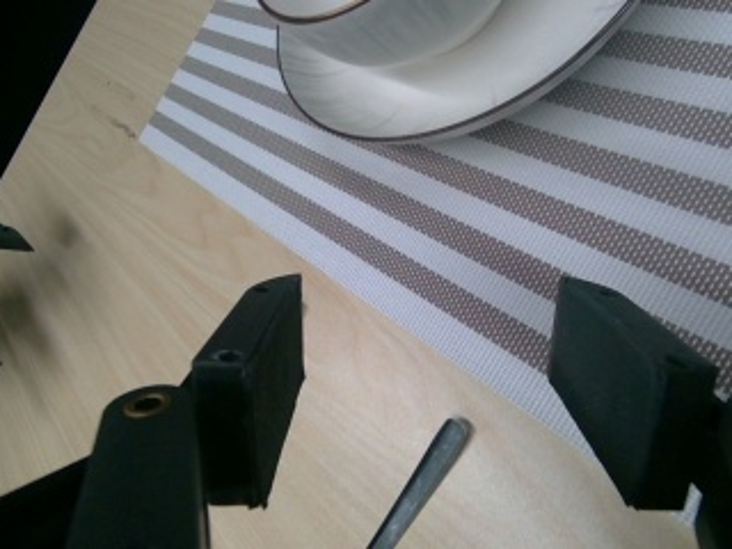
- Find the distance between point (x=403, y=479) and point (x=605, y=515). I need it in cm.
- roughly 6.9 centimetres
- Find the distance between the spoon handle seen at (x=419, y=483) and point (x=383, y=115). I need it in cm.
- roughly 15.3 centimetres
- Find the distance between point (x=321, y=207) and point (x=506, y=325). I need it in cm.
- roughly 11.1 centimetres
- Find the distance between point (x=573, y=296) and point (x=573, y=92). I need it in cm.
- roughly 12.7 centimetres
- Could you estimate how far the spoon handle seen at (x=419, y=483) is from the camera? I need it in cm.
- roughly 17.7 centimetres
